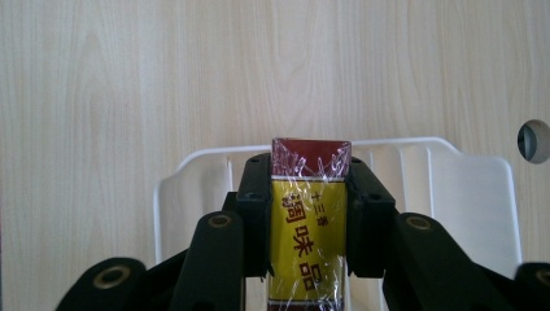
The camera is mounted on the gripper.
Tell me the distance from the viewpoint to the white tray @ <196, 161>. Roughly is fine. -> The depth is 25 cm.
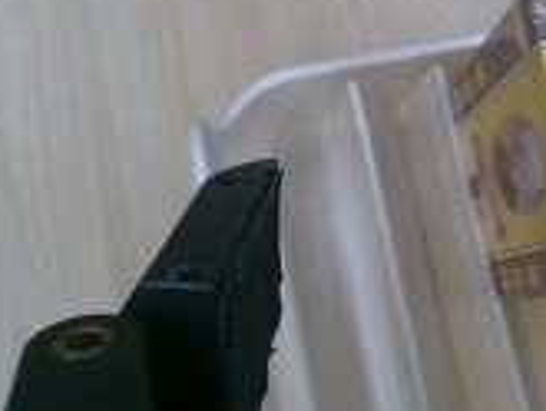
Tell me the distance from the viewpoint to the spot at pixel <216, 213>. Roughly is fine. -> The depth is 9 cm.
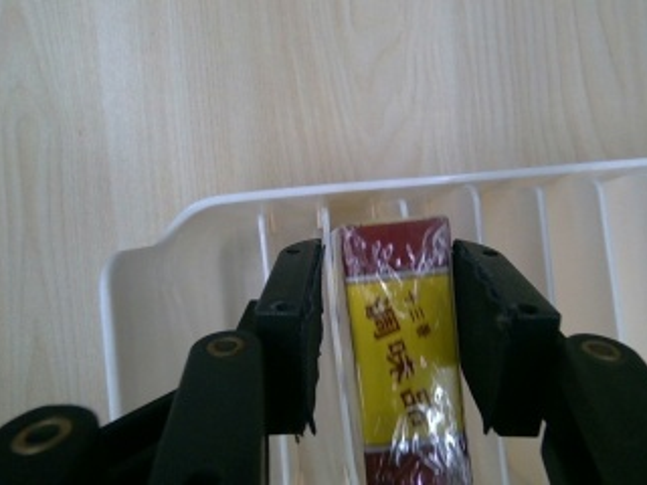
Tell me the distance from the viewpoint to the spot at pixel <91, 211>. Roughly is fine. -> The depth is 21 cm.
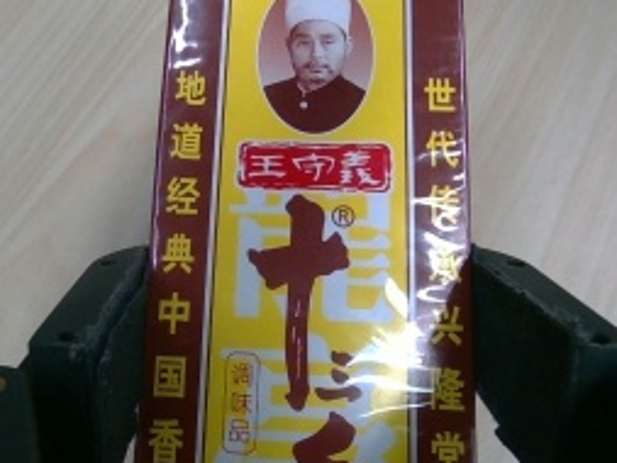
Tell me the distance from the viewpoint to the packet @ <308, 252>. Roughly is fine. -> The depth is 9 cm.
